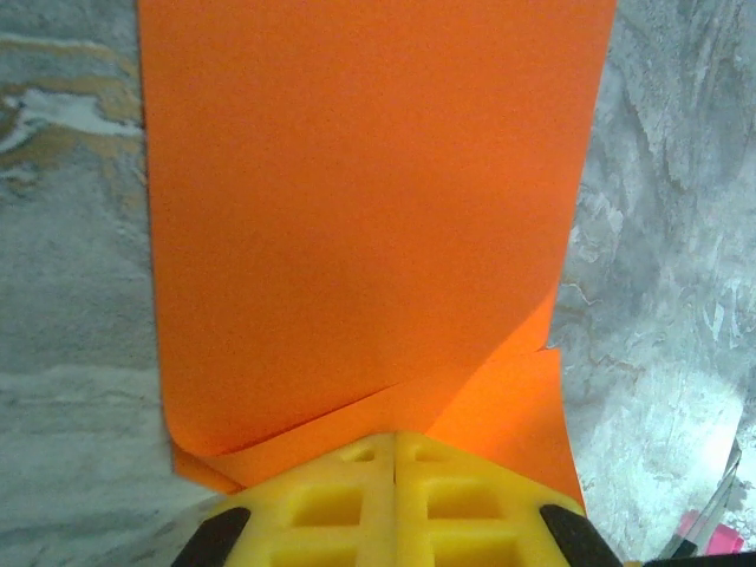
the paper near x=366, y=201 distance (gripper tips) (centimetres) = 5.2
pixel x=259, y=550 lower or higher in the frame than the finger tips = lower
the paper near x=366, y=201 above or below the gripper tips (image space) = above
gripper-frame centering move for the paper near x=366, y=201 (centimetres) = 0.4 to the left, then 5.1 up
